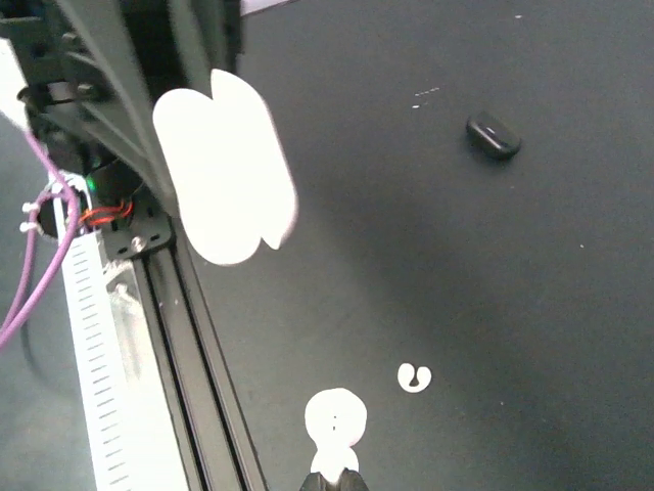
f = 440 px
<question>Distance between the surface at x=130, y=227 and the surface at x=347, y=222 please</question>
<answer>23.1 centimeters</answer>
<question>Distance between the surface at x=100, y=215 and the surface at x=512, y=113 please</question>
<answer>47.9 centimeters</answer>
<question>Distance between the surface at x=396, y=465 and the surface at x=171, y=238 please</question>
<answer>30.4 centimeters</answer>
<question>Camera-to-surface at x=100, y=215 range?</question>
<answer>45.8 centimeters</answer>
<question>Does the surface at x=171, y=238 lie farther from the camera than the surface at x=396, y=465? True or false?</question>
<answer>true</answer>
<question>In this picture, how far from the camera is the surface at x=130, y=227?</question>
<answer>46.7 centimeters</answer>
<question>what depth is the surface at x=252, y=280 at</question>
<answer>43.9 centimeters</answer>
